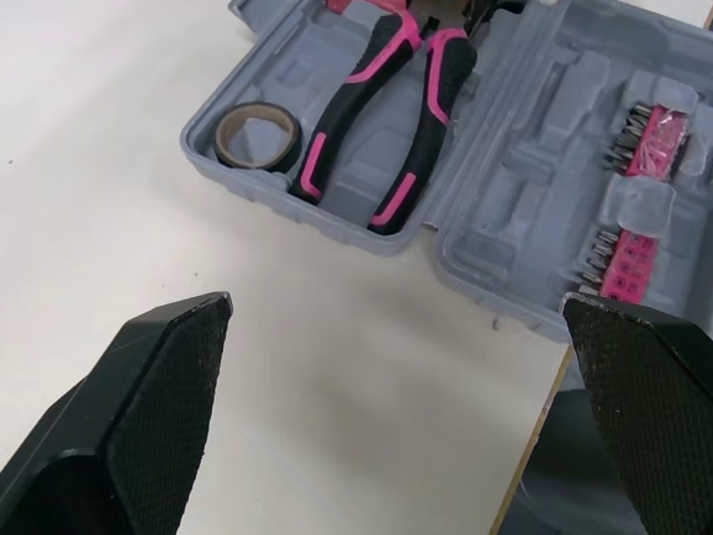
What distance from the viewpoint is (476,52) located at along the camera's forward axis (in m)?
0.238

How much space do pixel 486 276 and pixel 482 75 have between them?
0.118 meters

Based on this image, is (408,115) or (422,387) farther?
(408,115)

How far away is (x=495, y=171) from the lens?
0.231 meters

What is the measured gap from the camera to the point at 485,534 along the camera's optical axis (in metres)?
0.176

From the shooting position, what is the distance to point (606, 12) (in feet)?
0.873

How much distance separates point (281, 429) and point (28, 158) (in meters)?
0.187

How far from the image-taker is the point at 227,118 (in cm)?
23.8

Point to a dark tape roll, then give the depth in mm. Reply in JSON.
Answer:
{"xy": [257, 136], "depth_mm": 237}

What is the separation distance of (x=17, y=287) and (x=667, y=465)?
241mm

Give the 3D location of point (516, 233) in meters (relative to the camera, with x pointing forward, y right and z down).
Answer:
(0.220, 0.072, -0.015)

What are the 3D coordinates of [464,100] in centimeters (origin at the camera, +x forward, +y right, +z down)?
(25.0, 5.5, -8.6)

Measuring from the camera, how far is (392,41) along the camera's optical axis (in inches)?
9.29

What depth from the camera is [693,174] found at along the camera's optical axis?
22.8 centimetres

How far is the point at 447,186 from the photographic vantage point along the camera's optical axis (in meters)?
0.222

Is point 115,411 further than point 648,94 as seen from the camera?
No

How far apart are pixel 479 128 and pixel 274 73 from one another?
0.362ft

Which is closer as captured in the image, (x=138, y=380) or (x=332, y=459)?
(x=138, y=380)
